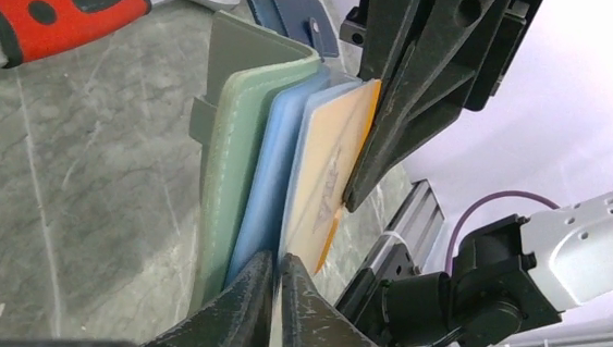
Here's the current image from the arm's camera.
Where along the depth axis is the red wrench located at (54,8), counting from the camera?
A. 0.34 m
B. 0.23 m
B.

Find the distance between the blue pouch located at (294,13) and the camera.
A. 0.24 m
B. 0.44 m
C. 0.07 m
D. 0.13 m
B.

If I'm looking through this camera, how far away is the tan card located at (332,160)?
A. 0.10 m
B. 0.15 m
B.

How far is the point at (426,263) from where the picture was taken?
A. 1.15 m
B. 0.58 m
B.

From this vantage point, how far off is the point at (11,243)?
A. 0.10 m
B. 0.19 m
B.

